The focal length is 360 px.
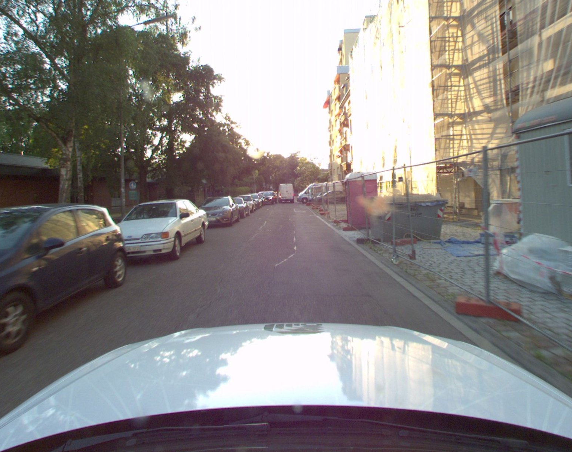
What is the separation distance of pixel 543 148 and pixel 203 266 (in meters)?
6.60

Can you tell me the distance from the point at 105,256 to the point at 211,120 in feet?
84.3

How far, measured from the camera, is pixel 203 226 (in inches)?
455

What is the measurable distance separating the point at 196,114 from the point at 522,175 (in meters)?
26.3

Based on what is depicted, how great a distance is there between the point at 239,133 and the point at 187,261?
167 feet

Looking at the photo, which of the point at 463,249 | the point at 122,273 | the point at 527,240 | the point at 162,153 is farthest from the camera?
the point at 162,153

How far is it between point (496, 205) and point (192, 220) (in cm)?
821

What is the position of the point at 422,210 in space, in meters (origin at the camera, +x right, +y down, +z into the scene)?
(3.86, -0.46, 10.15)

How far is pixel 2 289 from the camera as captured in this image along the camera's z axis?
3.64 m

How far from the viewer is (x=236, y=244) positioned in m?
10.7

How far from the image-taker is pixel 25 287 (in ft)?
13.5

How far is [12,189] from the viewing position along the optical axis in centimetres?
2733

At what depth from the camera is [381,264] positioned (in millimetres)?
7659

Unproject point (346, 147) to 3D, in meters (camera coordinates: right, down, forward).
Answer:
(8.13, -10.53, 47.61)

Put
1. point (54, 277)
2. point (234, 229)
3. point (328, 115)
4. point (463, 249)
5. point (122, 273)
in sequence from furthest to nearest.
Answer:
point (328, 115) > point (234, 229) > point (463, 249) > point (122, 273) > point (54, 277)

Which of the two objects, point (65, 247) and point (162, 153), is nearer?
point (65, 247)

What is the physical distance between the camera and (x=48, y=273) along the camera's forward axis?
4334 mm

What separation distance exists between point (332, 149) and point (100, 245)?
65687mm

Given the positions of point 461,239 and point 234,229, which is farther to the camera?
point 234,229

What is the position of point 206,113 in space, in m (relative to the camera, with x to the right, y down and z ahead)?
(-6.82, -9.47, 29.92)

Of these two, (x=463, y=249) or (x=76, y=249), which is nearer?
(x=76, y=249)

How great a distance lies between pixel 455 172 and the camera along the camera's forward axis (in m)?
17.8

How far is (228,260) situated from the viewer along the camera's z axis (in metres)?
8.22
